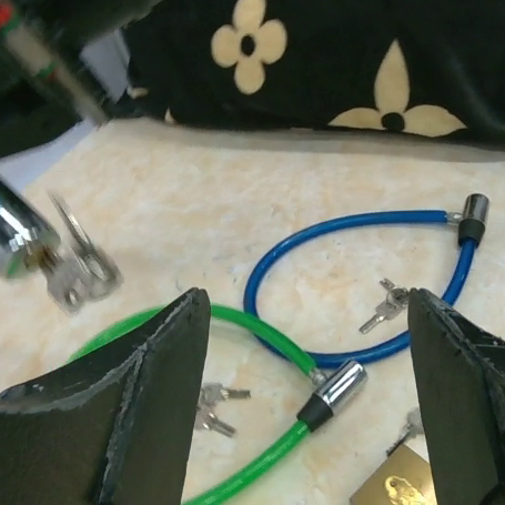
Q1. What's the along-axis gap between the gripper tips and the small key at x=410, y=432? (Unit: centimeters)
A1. 3.0 cm

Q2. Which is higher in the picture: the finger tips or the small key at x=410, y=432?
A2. the finger tips

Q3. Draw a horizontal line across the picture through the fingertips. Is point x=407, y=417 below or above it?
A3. below

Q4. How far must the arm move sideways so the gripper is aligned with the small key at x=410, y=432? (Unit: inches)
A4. 2.8 in right

